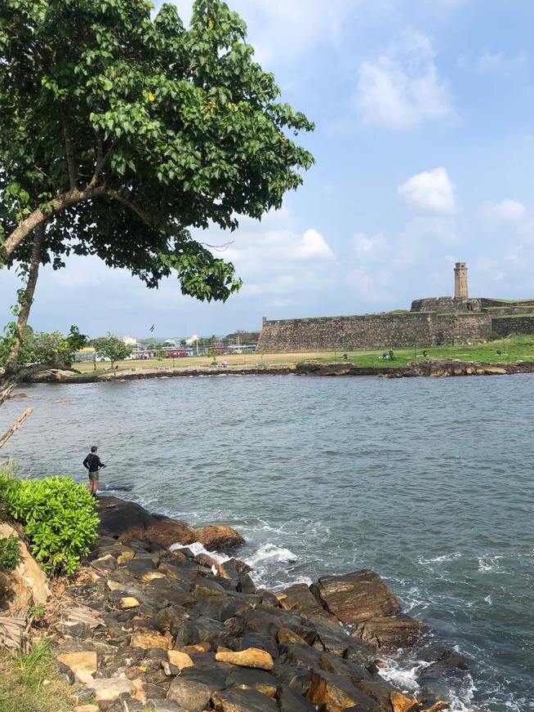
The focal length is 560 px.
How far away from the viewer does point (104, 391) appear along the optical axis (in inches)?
2492

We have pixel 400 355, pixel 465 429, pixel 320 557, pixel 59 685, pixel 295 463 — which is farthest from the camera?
pixel 400 355

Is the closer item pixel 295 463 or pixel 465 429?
pixel 295 463

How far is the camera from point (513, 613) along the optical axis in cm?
1004

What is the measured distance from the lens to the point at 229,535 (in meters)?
14.1

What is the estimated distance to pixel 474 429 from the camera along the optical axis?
27.6 m

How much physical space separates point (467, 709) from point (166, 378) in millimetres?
73561

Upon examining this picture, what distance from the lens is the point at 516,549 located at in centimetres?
1279

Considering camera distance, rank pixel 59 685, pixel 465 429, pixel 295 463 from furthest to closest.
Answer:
pixel 465 429
pixel 295 463
pixel 59 685

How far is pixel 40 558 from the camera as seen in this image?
792 cm

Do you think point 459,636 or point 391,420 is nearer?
point 459,636

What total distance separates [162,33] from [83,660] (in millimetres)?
7555

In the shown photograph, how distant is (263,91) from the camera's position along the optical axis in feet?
24.8

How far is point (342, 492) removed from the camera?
1826cm

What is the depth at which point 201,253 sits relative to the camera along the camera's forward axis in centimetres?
744

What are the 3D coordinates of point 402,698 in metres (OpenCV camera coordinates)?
(1.75, 4.41, 7.21)

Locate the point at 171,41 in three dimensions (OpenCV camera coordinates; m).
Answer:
(-1.22, -4.00, 7.17)

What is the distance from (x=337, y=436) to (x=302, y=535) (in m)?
13.8

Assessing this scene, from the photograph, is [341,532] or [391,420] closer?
[341,532]

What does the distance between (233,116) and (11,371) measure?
163 inches

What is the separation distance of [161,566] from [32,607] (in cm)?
385

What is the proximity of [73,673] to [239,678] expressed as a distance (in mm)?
1834

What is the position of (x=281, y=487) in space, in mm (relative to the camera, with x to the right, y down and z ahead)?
(500, 4544, 19495)
